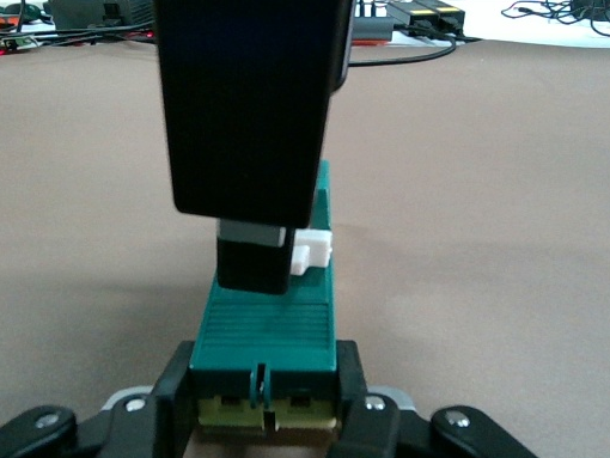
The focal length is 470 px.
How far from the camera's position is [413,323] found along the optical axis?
0.188 m

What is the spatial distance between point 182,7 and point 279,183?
3.8 cm

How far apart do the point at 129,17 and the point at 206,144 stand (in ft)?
2.146

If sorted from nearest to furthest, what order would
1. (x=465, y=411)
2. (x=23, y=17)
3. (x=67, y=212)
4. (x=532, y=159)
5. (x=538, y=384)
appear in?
1. (x=465, y=411)
2. (x=538, y=384)
3. (x=67, y=212)
4. (x=532, y=159)
5. (x=23, y=17)

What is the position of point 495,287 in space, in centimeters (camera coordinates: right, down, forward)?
(8.4, 2.6, 20.4)

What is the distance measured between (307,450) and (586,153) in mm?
284

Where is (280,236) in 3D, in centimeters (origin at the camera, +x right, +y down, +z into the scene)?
(-0.6, 0.2, 11.8)

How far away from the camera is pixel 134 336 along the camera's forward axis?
18.5cm

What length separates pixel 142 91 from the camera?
0.444 m

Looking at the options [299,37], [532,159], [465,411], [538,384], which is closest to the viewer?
[299,37]

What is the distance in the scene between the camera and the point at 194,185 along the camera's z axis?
4.00 inches

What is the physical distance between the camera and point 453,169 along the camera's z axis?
298 mm

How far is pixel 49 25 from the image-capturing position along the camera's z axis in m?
0.716

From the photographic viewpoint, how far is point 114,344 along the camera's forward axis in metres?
0.181

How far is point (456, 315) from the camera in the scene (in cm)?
19.1

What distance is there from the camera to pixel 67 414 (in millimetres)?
112

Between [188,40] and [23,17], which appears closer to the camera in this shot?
[188,40]

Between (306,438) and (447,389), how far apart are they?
0.052m

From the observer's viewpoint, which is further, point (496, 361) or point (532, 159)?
point (532, 159)

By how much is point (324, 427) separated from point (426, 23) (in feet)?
2.095

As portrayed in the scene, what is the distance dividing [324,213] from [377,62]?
373 millimetres

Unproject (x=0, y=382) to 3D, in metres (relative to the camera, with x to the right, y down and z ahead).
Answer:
(-0.110, 0.055, 0.168)
